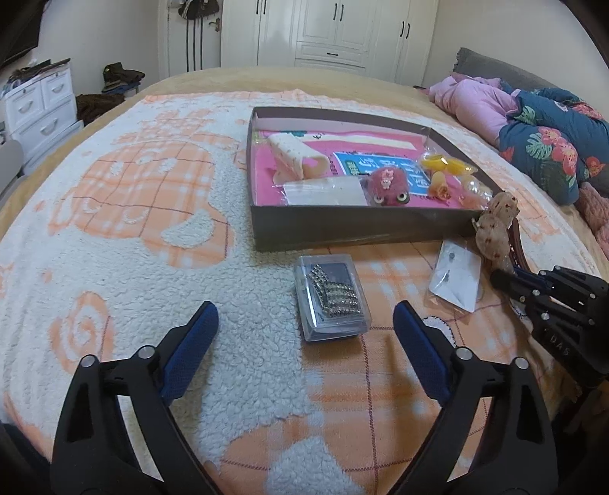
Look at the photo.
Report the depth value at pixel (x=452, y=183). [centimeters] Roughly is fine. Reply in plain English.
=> Pixel (x=452, y=183) sits 24cm from the camera.
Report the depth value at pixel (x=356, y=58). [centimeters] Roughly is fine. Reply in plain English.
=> Pixel (x=356, y=58) sits 194cm from the camera.
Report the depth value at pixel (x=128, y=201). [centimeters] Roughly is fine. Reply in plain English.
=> Pixel (x=128, y=201) sits 18cm from the camera.
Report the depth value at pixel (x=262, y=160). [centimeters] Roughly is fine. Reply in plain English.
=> Pixel (x=262, y=160) sits 24cm from the camera.
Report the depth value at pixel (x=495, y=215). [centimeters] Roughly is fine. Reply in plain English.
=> Pixel (x=495, y=215) sits 15cm from the camera.
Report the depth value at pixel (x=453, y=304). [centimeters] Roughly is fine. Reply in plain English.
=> Pixel (x=453, y=304) sits 13cm from the camera.
